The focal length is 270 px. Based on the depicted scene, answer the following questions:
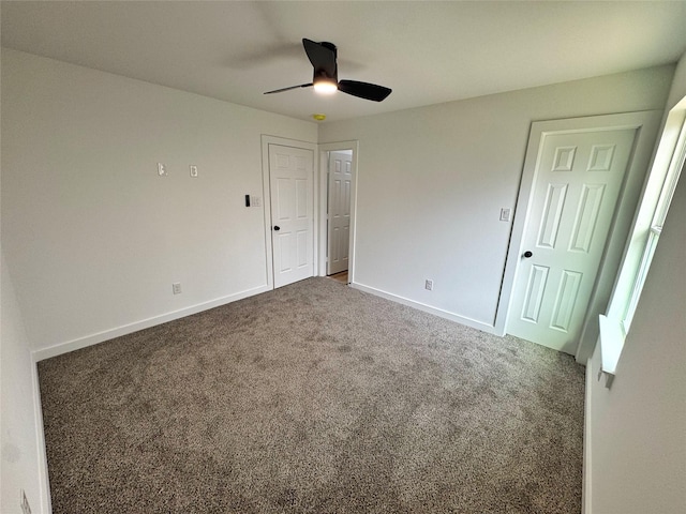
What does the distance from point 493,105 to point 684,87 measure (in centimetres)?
118

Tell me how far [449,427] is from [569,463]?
0.61m

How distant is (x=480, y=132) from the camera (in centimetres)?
256

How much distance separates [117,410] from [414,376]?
6.70 ft

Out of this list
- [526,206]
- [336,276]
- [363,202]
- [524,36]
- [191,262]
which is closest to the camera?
[524,36]

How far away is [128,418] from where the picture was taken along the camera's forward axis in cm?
170

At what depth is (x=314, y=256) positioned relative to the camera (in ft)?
14.3

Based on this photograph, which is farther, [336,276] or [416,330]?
[336,276]

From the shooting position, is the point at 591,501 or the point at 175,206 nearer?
the point at 591,501

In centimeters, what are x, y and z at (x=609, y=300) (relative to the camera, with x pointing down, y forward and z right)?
(34, 213, 207)

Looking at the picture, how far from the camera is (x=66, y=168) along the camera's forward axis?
2.12 metres

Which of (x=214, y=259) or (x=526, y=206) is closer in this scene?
(x=526, y=206)

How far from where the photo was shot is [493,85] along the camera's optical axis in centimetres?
224

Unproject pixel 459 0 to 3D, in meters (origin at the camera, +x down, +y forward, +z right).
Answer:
(-1.18, 1.26, 0.54)

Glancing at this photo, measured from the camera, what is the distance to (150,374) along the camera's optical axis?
2.09 metres

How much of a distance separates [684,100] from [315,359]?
112 inches

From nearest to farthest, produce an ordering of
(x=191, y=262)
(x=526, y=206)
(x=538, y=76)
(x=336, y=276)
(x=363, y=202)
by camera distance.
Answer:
(x=538, y=76) → (x=526, y=206) → (x=191, y=262) → (x=363, y=202) → (x=336, y=276)

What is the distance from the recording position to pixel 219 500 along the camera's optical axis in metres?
1.28

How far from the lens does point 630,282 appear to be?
196 centimetres

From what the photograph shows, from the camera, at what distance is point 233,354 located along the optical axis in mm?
2363

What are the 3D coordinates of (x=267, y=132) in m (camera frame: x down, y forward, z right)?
(-1.52, 3.34, -0.92)

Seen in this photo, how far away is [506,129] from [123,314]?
12.8 feet

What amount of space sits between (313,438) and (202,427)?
68cm
